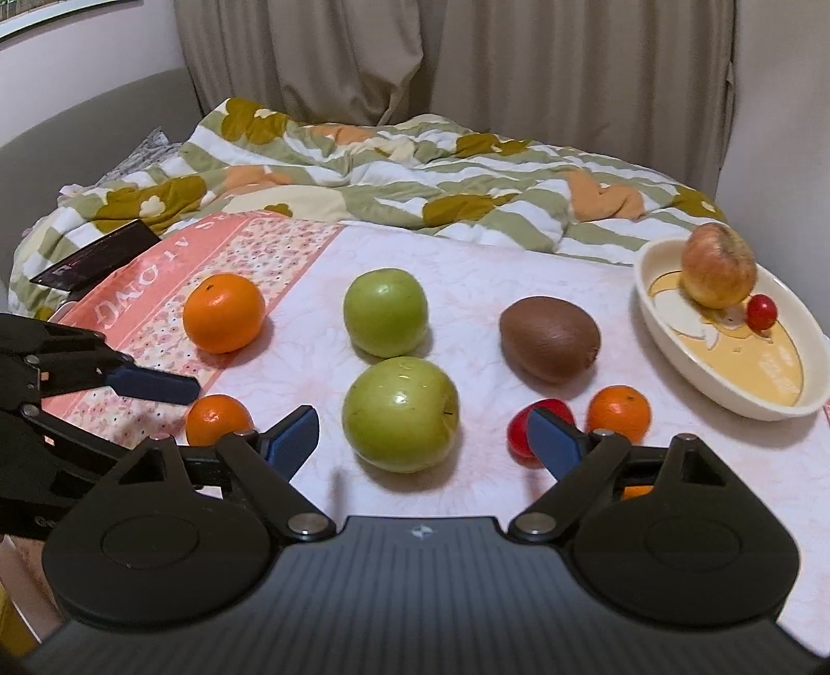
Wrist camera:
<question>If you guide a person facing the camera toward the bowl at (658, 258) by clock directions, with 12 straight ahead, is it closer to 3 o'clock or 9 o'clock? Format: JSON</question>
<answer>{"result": "9 o'clock"}</answer>
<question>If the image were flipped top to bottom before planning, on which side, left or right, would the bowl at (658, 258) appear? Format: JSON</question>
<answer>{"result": "right"}</answer>
